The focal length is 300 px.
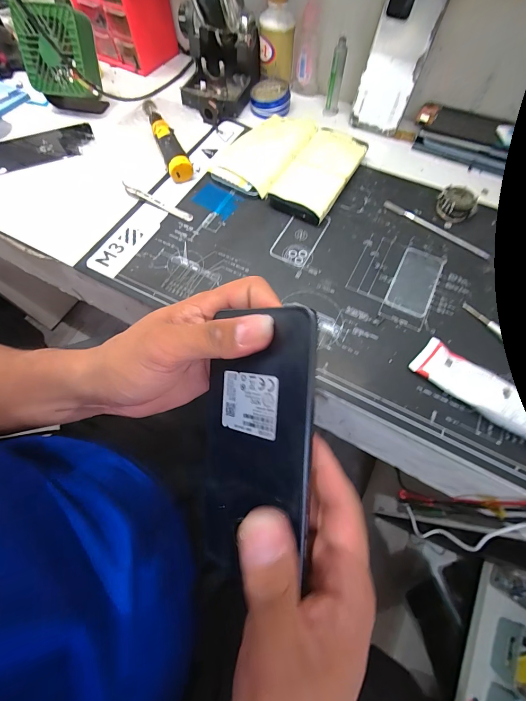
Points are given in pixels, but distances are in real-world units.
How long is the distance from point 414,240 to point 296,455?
32.9 centimetres

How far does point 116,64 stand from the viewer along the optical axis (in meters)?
0.54

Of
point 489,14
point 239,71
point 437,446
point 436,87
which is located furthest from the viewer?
point 239,71

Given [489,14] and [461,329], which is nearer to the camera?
[461,329]

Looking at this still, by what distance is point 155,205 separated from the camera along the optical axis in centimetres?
39.4

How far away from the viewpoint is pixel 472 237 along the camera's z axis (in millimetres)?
373

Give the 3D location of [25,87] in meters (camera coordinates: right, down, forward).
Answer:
(-0.402, -0.445, 0.512)

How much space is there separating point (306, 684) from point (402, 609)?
963 millimetres

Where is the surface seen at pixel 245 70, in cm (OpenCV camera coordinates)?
(-2.9, -46.3, 50.1)

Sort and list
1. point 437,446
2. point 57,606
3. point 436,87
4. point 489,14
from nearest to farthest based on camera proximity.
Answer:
point 57,606 → point 437,446 → point 489,14 → point 436,87

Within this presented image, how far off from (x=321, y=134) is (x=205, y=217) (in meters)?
0.21

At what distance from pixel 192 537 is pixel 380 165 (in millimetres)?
561

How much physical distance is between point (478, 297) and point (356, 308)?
137 millimetres

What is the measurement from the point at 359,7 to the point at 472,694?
110.3cm

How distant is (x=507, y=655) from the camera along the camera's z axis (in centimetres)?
53.5

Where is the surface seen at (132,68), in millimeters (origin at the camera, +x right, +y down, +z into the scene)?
(-228, -494, 531)

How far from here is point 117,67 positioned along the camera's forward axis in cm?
53.5

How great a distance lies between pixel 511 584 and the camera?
573 millimetres

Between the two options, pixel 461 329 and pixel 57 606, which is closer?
pixel 57 606

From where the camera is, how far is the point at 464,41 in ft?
1.28

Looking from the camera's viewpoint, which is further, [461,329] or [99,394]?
[461,329]

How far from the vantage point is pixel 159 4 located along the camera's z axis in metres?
0.46

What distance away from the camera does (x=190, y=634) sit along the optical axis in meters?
0.29
